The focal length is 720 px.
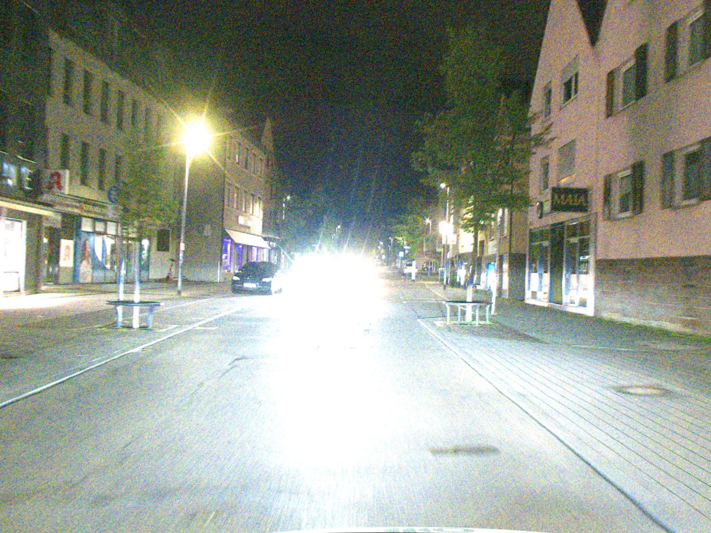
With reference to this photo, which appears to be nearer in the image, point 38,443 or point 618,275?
point 38,443

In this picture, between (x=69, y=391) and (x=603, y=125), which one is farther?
(x=603, y=125)

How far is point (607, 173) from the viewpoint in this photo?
20744mm

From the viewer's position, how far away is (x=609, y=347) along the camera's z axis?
13.3 metres

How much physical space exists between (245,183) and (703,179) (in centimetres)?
3755

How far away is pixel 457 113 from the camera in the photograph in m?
18.5

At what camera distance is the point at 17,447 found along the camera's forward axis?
6114 mm

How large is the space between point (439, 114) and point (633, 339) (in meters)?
6.72

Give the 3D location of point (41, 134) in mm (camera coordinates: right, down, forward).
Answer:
(-10863, -4349, 25194)

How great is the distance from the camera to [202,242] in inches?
1736

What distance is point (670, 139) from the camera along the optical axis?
54.7ft

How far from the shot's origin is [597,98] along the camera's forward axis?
21858 mm

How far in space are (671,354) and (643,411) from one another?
550 centimetres

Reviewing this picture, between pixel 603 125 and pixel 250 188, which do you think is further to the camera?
pixel 250 188

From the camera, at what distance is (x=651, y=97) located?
58.5 ft

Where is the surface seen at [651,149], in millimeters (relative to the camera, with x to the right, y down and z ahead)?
(7441, -2815, 17768)

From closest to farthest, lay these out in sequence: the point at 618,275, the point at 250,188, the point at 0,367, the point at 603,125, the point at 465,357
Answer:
1. the point at 0,367
2. the point at 465,357
3. the point at 618,275
4. the point at 603,125
5. the point at 250,188

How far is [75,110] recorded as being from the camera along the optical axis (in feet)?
102

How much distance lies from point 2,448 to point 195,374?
4.17 meters

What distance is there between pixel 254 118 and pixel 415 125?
53.6 meters

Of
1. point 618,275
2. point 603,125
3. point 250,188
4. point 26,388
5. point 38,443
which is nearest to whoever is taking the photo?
point 38,443

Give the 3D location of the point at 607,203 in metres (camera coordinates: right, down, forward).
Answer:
(7.35, -1.75, 20.66)

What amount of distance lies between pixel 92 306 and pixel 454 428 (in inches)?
698
